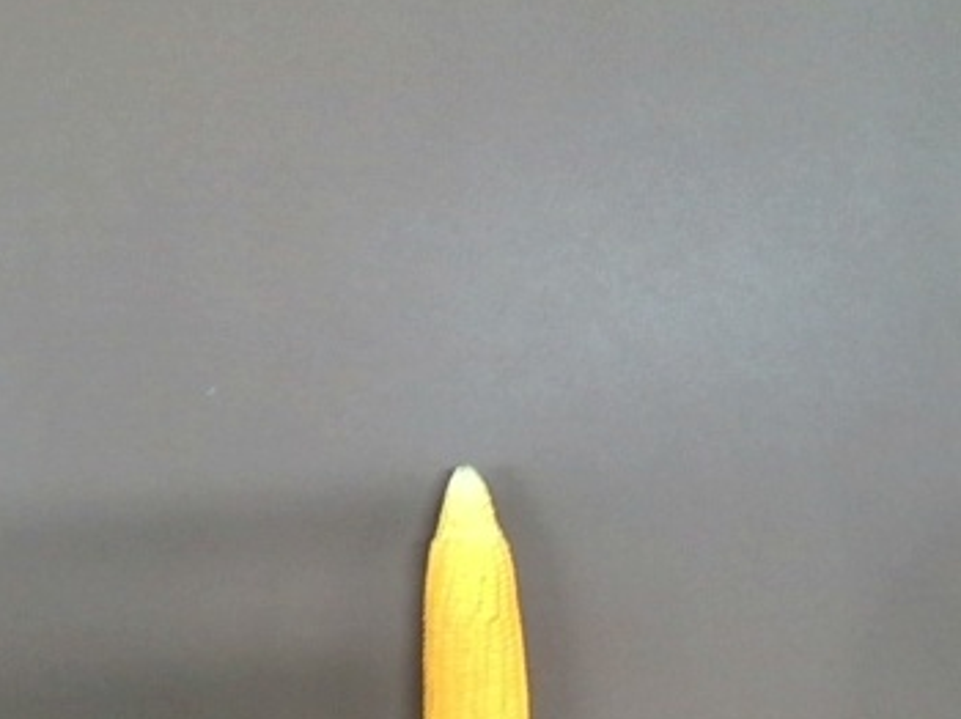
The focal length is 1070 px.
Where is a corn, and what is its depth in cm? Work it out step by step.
Pixel: (473, 638)
Endpoints: (424, 686), (525, 686)
Span in pixels = 525 − 424 = 101 px
Physical span ≈ 4.7 cm
Distance from the camera = focal length × physical span / span in pixels = 1070 × 4.7 / 101 = 49.8 cm
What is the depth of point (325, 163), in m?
0.495
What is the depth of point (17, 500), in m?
0.522
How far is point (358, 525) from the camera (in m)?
0.518
